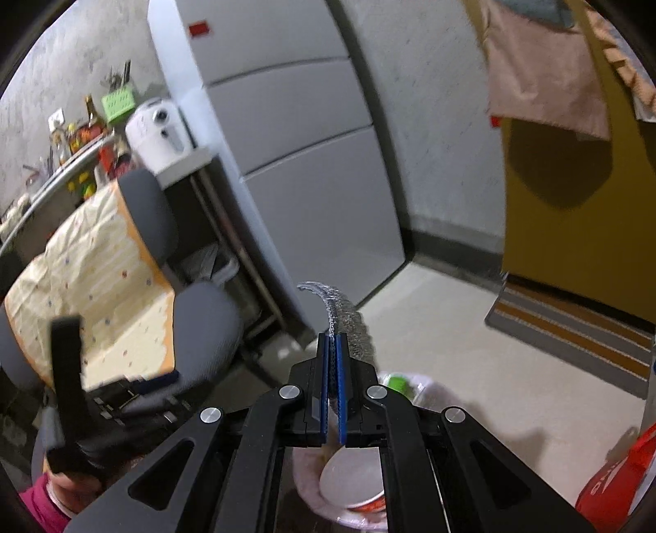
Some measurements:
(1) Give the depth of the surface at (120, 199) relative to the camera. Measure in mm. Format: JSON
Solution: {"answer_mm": 440}
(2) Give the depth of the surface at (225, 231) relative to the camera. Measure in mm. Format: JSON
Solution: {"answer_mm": 742}
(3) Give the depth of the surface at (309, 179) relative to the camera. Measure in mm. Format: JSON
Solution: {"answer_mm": 669}
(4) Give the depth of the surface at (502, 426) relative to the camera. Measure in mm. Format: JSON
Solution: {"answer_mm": 439}
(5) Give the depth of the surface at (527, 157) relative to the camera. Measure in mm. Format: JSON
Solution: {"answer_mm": 438}
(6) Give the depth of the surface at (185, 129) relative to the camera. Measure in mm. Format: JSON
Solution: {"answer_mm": 701}
